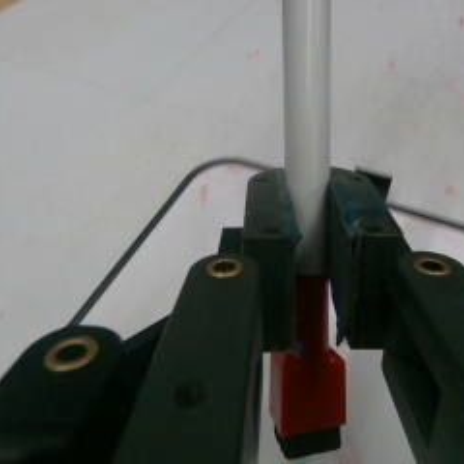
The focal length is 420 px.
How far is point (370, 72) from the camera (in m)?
0.238
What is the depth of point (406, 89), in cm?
22.8
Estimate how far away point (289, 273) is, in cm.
8.1
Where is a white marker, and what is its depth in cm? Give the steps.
Position in the image: (312, 151)
Edges: (285, 137), (329, 137)
Span in the image = 329 − 285 = 44 px
Real span ≈ 1.0 cm
Distance from the camera = focal length × real span / span in the image = 420 × 1.0 / 44 = 9.5 cm
